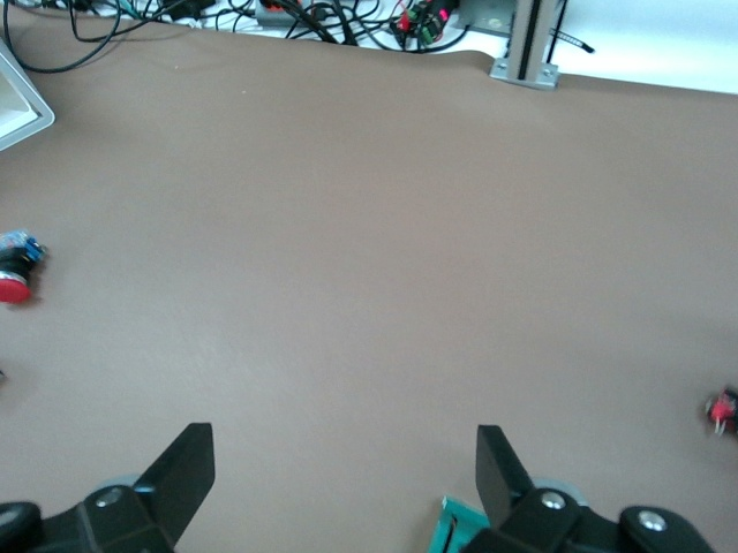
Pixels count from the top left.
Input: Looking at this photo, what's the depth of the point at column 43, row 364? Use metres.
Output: About 0.434 meters.
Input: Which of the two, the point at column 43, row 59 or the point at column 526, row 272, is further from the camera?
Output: The point at column 43, row 59.
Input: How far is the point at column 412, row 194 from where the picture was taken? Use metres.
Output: About 0.491 meters.
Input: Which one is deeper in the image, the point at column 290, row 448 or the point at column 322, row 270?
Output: The point at column 322, row 270.
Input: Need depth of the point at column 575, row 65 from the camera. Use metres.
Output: About 0.570 meters.
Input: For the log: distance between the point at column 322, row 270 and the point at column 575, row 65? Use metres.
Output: About 0.427 meters.
